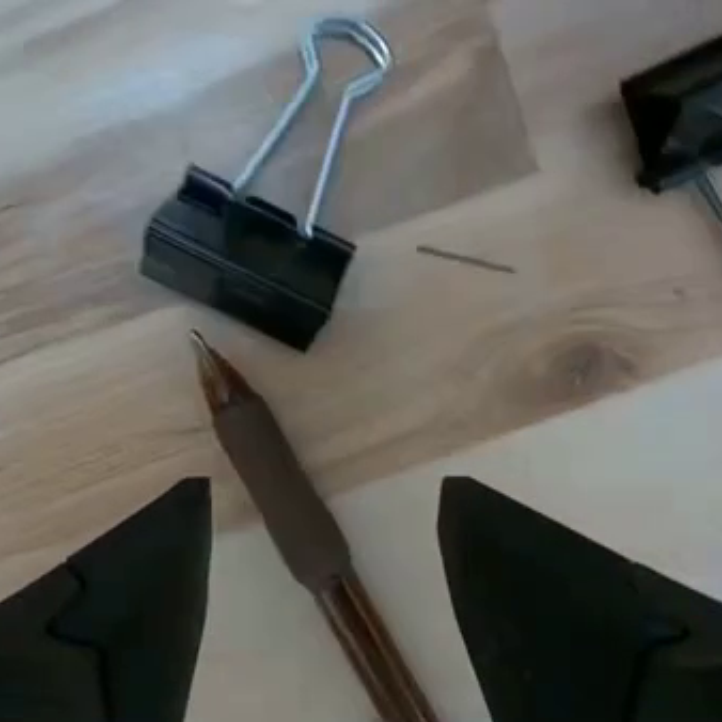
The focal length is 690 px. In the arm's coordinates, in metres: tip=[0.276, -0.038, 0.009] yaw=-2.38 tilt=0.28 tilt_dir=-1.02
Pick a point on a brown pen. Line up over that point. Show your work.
Brown pen: at (285, 481)
Where the gripper would land: (318, 488)
Gap right in the picture ~ -0.006 m
Gap up in the picture ~ 0.001 m
Picture right, in the arm's axes = (cos(yaw), sin(yaw)) = (cos(-2.38), sin(-2.38)) = (-0.724, -0.690)
Picture up, in the arm's axes = (-sin(yaw), cos(yaw)) = (0.690, -0.724)
Move = gap right * picture right + gap up * picture up = -0.006 * (-0.724, -0.690) + 0.001 * (0.690, -0.724) = (0.005, 0.003) m
Goal = tip + move = (0.276, -0.038) + (0.005, 0.003) = (0.281, -0.035) m
Distance to move = sqrt(0.005**2 + 0.003**2) = 0.006 m
Already lined up (within 0.02 m)? 0.006 < 0.02, so yes
